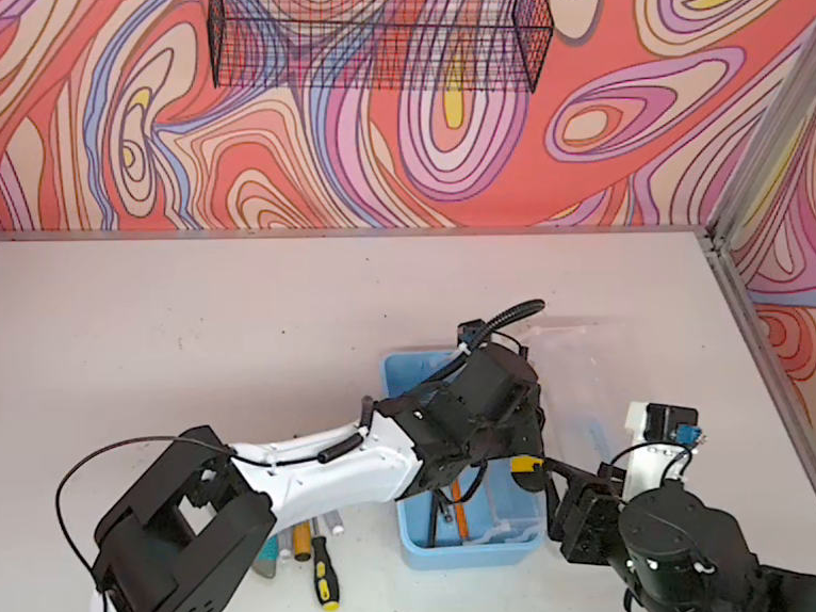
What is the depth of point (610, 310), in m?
1.147
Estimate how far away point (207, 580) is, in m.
0.509
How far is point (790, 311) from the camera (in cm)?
111.2
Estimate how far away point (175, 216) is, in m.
1.254
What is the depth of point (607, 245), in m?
1.267
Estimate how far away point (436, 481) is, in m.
0.686
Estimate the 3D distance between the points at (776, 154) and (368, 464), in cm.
89.4
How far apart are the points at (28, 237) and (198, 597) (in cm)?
90.4
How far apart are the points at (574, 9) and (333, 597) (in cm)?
78.3
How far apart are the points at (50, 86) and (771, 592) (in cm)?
100.5
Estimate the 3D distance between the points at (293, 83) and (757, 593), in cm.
82.6
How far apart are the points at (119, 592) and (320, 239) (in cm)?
79.9
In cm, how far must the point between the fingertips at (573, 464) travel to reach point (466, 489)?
12.0
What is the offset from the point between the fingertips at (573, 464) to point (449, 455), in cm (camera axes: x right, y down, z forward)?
-12.3, -1.5, -3.9
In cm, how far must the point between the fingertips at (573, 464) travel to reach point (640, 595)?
16.0
